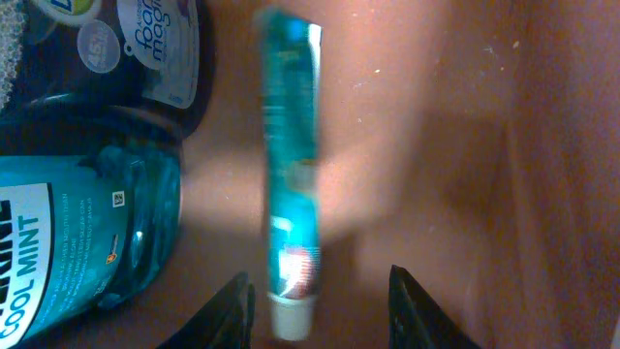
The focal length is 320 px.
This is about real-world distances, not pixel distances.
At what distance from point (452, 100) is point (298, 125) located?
2.76 inches

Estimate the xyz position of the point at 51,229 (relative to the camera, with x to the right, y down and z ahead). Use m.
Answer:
(-0.082, 0.018, 0.100)

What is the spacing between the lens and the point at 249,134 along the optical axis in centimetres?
16.0

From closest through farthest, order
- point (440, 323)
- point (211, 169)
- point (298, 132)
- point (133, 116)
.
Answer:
point (440, 323) → point (133, 116) → point (298, 132) → point (211, 169)

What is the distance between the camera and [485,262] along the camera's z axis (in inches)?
5.63

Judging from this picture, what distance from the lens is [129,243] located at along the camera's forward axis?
0.445 ft

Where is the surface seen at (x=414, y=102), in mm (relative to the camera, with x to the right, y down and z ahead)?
(49, -33, 144)

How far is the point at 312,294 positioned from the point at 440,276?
0.204 feet

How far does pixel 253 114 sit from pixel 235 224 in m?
0.058

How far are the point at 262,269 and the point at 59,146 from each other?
0.104 meters

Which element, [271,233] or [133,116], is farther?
[271,233]

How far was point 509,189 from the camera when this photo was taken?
0.139m

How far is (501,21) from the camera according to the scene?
13.4 cm

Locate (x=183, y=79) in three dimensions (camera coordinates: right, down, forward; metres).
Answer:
(-0.052, -0.040, 0.133)

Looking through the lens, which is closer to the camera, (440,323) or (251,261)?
(440,323)

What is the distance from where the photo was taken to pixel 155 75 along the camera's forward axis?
11.6 cm

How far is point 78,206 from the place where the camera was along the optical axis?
10.9 centimetres

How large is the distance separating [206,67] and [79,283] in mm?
107

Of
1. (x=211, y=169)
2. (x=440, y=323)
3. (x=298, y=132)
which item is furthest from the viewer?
(x=211, y=169)

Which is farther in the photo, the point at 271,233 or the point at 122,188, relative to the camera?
the point at 271,233

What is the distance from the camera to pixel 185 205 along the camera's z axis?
6.68 inches

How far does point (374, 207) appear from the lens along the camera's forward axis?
0.151 metres

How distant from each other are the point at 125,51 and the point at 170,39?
24 millimetres
